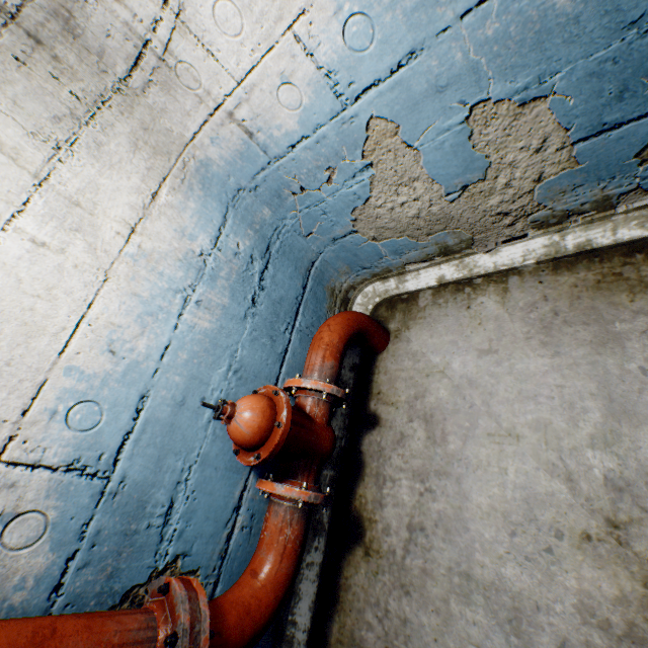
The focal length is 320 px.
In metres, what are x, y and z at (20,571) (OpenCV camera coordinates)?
(-0.97, 0.79, 1.04)

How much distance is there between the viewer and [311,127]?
1.49m

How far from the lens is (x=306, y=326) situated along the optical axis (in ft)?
6.98

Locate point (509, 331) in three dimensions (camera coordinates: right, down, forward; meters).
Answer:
(1.01, 0.04, 1.76)

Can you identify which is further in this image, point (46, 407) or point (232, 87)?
point (232, 87)

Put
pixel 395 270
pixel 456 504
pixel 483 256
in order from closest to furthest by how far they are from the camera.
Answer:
pixel 456 504 → pixel 483 256 → pixel 395 270

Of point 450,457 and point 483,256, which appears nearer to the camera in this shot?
point 450,457

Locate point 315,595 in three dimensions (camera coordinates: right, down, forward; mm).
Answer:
(-47, 1475, 1758)

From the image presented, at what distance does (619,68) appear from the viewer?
108 cm

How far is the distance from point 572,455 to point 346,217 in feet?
5.27

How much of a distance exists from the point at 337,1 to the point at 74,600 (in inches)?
87.7

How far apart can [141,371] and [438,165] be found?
1627 millimetres

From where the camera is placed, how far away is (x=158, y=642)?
1.03 meters

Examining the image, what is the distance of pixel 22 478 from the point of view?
1069 mm

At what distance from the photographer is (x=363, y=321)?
209cm

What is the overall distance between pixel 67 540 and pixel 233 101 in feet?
6.09

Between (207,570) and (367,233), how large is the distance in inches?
76.5

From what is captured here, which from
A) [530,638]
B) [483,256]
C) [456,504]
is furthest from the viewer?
[483,256]

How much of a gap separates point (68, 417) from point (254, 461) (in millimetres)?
719

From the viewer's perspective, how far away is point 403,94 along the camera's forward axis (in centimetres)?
129

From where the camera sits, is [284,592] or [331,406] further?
[331,406]

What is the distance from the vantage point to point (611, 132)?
1.25 m

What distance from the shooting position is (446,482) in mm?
1624
